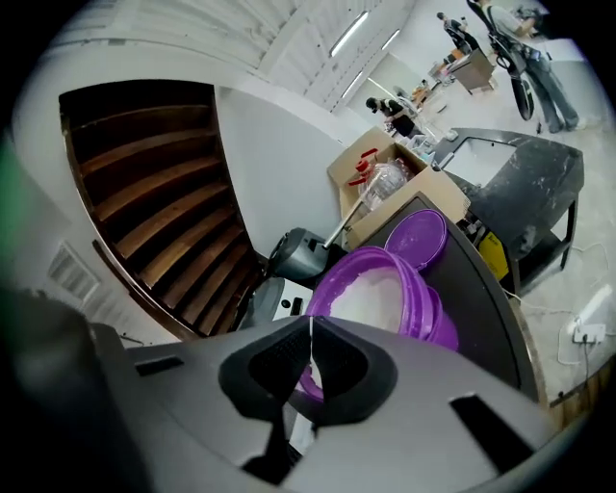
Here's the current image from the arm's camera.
Prompt: Tell me which of point x=261, y=139 and the tub at x=427, y=312 sits nearer to the lens.
Response: The tub at x=427, y=312.

Prompt: Tell me which of point x=179, y=199 and point x=236, y=244 sits nearer to the lens.
Response: Point x=179, y=199.

Prompt: Tell me which of point x=259, y=238 and point x=330, y=120 sits nearer to the lens.
Response: Point x=330, y=120.

Prompt: Estimate the distance that separates the tub at x=427, y=312 and point x=272, y=267. (Unit: millimeters)
Response: 1250 millimeters.

Prompt: What's the distance from my viewpoint to point x=272, y=267 (millimeters)?
Response: 1247 millimeters.

Prompt: Where along the depth axis is point x=353, y=145, counting from the camera (millimeters)?
Response: 1040 millimeters.

